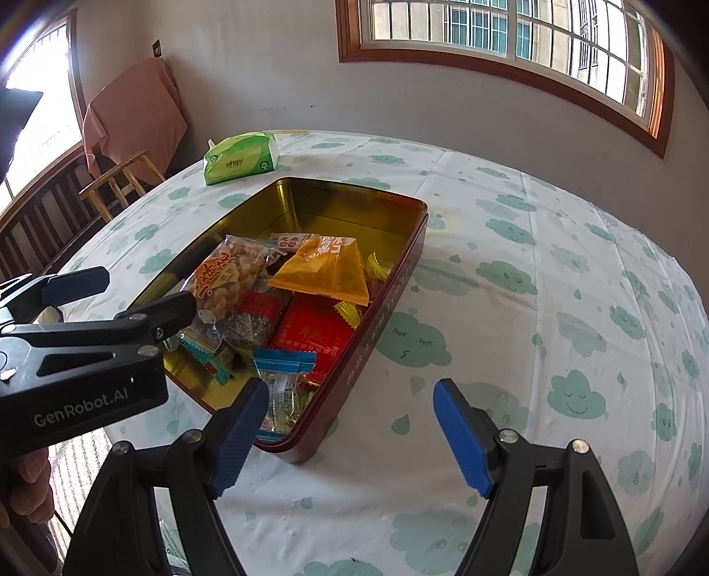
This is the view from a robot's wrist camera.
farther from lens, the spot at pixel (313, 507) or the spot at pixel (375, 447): The spot at pixel (375, 447).
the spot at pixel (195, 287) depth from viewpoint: 17 centimetres.
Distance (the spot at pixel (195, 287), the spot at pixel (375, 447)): 16 centimetres.
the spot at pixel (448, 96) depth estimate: 84 centimetres.
